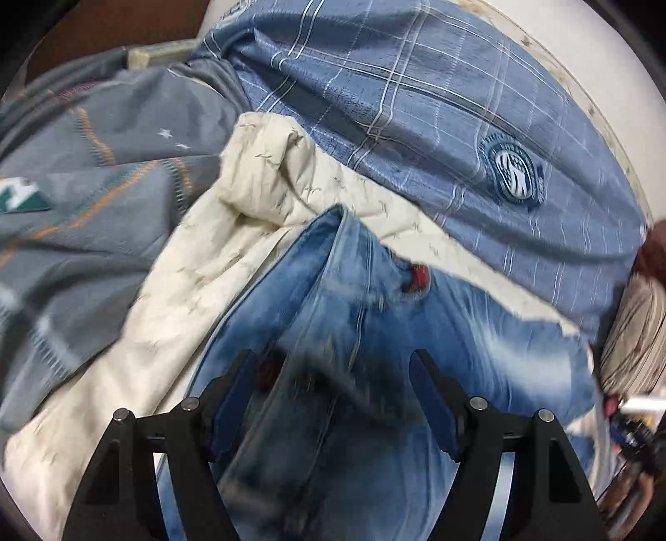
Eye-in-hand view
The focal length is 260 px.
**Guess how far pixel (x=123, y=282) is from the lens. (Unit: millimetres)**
It's about 144 mm away.

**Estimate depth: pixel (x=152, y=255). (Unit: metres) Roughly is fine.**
Roughly 0.17 m from the viewpoint.

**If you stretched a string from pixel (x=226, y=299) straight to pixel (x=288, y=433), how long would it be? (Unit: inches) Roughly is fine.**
Close to 4 in.

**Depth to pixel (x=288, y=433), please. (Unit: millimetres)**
It's 125 mm away.

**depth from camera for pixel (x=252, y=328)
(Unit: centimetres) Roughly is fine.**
16 cm from the camera.

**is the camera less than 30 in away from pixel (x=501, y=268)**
Yes

